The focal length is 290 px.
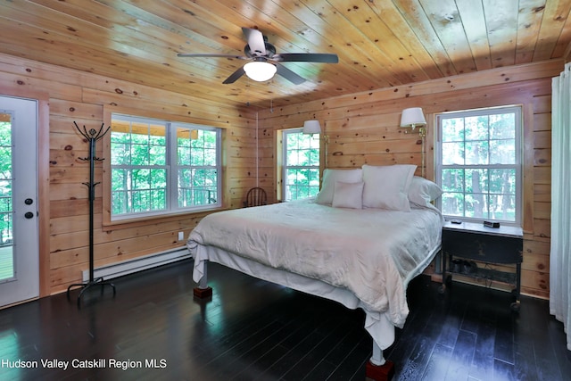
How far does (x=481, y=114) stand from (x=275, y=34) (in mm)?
2452

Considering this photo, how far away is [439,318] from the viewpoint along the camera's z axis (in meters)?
2.47

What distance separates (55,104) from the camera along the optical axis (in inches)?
116

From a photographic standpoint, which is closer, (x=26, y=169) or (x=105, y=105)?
(x=26, y=169)

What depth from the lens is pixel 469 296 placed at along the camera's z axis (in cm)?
292

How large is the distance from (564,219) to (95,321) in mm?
3904

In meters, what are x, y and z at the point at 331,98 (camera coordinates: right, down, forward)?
(0.67, -1.35, 4.27)

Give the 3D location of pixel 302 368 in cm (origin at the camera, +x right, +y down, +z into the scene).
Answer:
(11, 113, 184)

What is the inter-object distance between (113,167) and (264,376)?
2946mm

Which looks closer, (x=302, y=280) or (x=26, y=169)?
(x=302, y=280)

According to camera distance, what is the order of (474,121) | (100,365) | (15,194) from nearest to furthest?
1. (100,365)
2. (15,194)
3. (474,121)

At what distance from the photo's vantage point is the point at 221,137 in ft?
15.6

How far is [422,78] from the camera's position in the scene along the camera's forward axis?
3.40 meters

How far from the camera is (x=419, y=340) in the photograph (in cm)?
215

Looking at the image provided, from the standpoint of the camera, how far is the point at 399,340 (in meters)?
2.15

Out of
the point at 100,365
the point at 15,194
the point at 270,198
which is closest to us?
the point at 100,365

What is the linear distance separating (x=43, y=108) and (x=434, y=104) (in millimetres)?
4156

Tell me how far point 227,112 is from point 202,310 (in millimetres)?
3158

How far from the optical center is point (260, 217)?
8.57ft

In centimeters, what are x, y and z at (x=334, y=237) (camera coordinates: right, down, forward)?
(32, 32, 194)

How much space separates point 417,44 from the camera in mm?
2490

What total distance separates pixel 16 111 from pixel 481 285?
4955 millimetres

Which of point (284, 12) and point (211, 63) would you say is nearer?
point (284, 12)
